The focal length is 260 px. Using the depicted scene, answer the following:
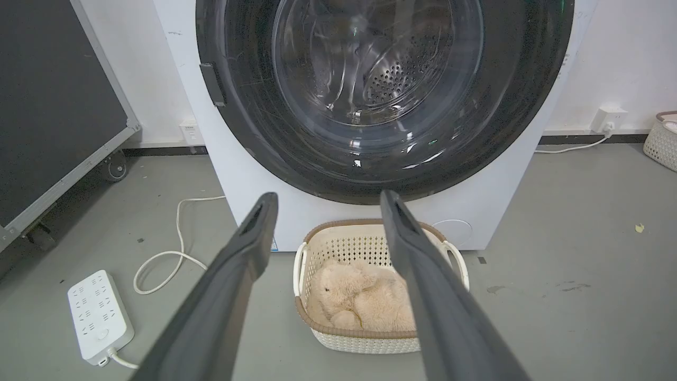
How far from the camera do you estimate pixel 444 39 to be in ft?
1.280

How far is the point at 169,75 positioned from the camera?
94.8 cm

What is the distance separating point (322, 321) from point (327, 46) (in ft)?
1.559

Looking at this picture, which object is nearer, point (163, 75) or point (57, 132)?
point (57, 132)

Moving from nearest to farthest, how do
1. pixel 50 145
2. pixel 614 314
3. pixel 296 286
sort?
1. pixel 296 286
2. pixel 614 314
3. pixel 50 145

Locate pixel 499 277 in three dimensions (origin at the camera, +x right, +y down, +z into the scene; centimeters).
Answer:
(39.4, 22.8, 61.7)

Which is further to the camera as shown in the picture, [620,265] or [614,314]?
[620,265]

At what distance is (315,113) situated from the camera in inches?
18.19

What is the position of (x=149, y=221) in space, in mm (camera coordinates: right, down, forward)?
(-621, 125, 848)

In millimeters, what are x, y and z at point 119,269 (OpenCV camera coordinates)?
(-610, 239, 705)

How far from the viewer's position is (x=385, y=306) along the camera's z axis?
470 mm

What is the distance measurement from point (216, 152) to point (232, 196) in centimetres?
11.0

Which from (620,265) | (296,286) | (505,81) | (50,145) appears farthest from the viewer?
(50,145)

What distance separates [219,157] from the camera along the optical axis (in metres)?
0.488

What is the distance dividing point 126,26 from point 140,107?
305 mm

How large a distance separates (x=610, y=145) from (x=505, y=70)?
1.117m

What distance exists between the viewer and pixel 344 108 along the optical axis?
0.469 metres

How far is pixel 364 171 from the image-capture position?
454 millimetres

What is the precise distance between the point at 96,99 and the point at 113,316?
772 millimetres

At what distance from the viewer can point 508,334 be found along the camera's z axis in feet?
1.695

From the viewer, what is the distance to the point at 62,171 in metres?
0.775

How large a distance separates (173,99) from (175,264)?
668 mm

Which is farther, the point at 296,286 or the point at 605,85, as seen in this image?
the point at 605,85
